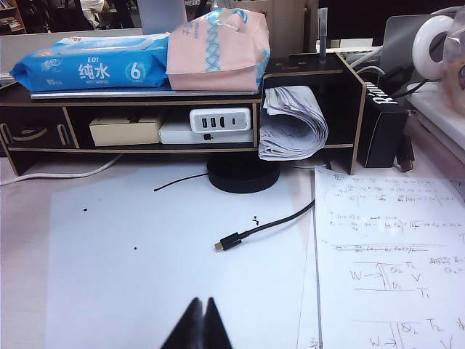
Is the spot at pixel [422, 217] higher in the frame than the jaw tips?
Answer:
Yes.
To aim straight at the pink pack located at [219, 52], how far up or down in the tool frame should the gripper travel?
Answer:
0.001 metres up.
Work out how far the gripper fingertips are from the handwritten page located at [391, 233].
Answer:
Around 0.293 metres.
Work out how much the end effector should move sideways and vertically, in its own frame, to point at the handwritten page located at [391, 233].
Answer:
0.161 metres right, 0.145 metres down.
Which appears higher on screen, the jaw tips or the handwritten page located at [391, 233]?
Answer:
The handwritten page located at [391, 233].
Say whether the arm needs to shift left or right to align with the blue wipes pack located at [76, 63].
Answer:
Left.
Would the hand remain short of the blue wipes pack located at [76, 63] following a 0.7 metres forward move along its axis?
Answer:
No.
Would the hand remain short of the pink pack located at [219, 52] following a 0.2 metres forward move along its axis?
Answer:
Yes.
